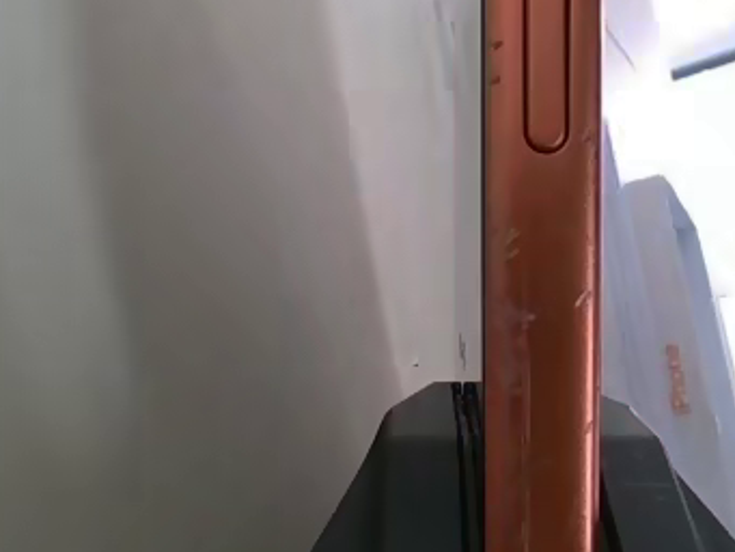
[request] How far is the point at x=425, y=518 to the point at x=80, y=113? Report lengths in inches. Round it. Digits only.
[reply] 3
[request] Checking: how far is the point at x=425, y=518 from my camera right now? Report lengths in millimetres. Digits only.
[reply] 66
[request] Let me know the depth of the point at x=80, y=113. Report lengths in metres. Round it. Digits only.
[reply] 0.11
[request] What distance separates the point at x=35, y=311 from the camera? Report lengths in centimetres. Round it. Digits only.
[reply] 9
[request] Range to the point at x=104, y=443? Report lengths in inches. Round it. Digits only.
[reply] 4
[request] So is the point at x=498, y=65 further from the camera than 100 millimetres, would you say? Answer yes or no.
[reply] no
